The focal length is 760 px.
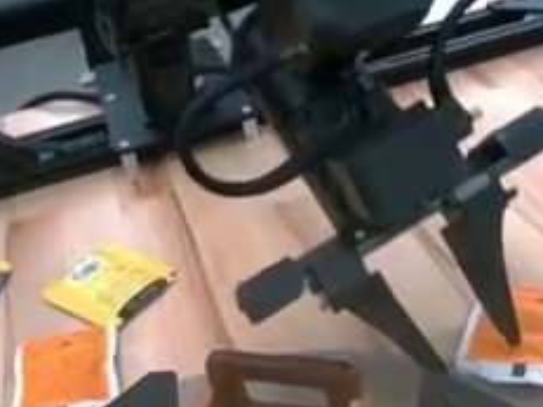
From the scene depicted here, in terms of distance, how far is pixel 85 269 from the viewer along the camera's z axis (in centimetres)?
52.5

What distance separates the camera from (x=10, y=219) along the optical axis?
2.001ft

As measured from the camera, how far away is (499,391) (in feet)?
1.250

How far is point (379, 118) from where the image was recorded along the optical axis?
1.168 ft

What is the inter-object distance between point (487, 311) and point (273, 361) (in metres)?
0.127

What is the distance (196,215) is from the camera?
570 millimetres

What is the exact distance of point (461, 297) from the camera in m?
0.448

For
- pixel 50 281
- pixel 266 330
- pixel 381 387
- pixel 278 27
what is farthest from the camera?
pixel 50 281

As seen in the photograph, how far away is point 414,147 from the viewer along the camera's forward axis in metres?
0.334

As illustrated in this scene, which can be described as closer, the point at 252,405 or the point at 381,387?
the point at 252,405

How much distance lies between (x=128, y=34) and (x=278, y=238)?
21.0 cm

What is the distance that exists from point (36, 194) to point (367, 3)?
0.406m

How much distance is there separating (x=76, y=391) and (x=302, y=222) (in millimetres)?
201

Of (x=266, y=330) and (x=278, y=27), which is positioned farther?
(x=266, y=330)

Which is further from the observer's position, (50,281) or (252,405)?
(50,281)

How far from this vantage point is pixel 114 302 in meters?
0.486

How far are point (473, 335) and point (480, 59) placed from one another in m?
0.373

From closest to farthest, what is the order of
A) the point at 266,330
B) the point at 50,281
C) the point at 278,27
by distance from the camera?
the point at 278,27 → the point at 266,330 → the point at 50,281

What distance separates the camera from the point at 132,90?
724 mm

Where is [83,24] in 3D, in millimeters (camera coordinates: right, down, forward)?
(-232, -217, 948)

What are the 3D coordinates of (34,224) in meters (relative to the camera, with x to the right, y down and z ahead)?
(-0.189, 0.017, 0.597)

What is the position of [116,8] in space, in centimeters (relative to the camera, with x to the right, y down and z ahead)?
(-11.8, -14.6, 58.7)

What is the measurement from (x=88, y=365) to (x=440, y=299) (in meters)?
0.210
